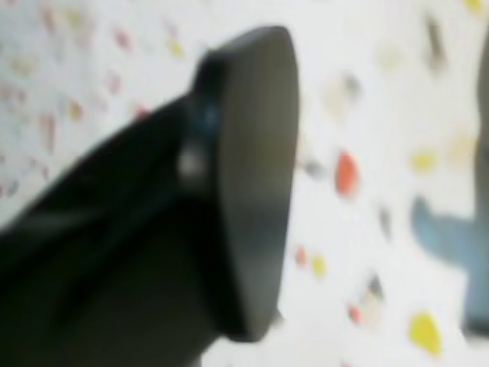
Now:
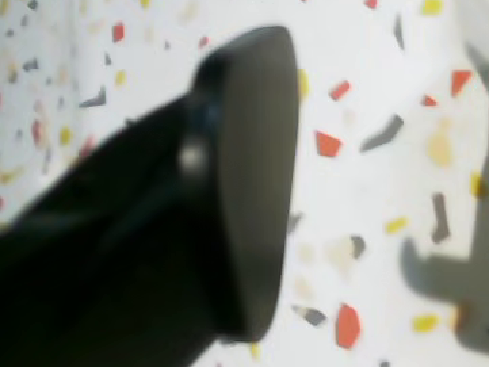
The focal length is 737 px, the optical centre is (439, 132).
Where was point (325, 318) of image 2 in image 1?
[324, 171]
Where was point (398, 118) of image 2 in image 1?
out of view
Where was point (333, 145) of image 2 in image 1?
out of view
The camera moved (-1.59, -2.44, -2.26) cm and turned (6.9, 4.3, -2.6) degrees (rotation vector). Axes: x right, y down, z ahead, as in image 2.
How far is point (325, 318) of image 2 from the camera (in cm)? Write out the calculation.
Same point in image 1: (324, 171)
Lens distortion: small
With the camera's turn undone = (324, 171) rotated by (-6.9, -4.3, 2.6) degrees = (261, 256)
Parallax in x = 261 − 325 = -64 px
Pixels from centre = 261 − 439 = -178 px
Depth = (focal length × move right − pixels from centre × move ahead) / parallax = (737 × (-1.59) − (-178) × (-2.26)) / (-64) = (-1171.83 − 402.28) / (-64) = -1574.11 / (-64) = 24.6 cm
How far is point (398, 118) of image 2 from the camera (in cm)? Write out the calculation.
Same point in image 1: out of view, so can't triangulate
Depth by eye ≈ 23.1 cm
